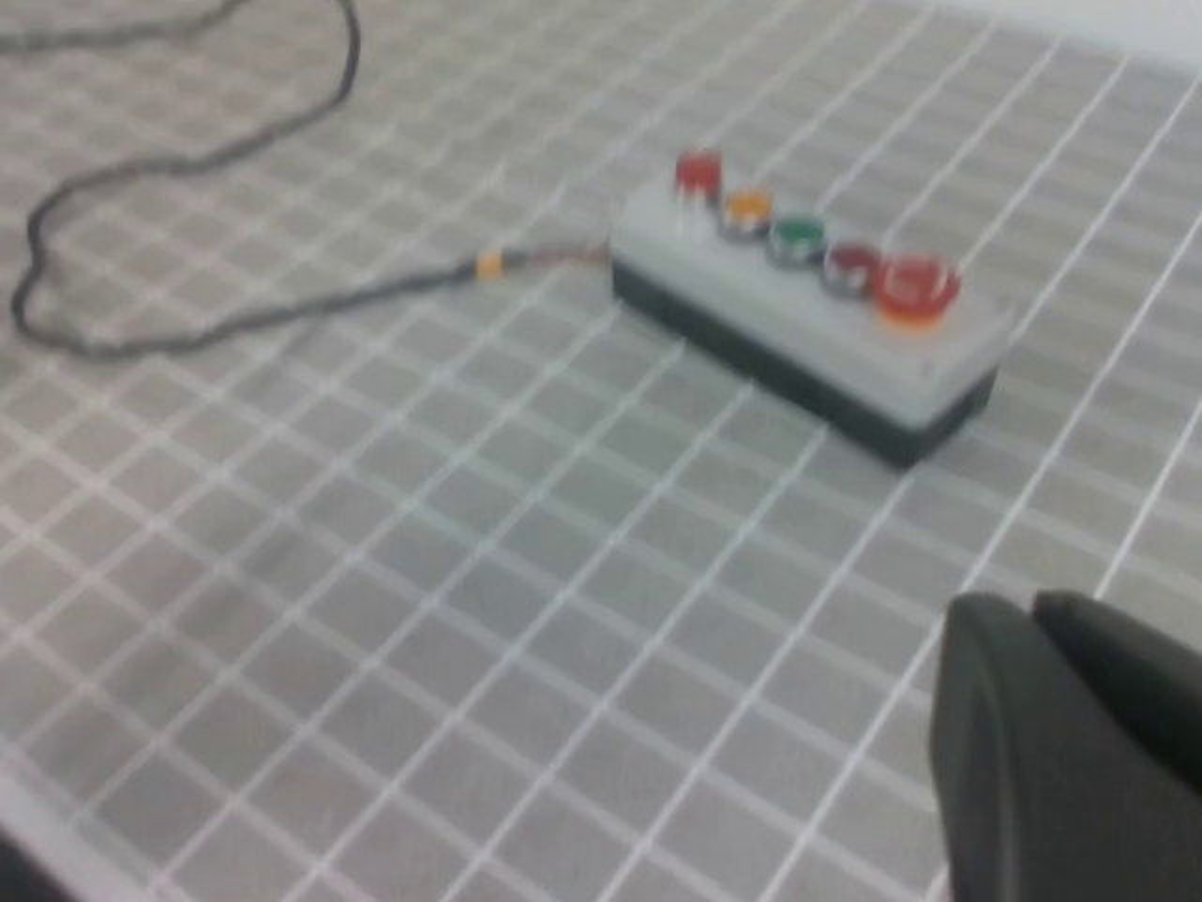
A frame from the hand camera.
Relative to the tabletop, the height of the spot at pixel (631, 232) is 5 cm.
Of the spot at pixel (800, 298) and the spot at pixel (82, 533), the spot at pixel (82, 533) is lower.
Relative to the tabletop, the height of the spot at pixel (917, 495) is 0 cm.
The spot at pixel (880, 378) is 5 cm above the tabletop.
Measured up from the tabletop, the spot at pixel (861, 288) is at 7 cm.
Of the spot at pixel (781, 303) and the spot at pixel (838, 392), the spot at pixel (838, 392) is lower.
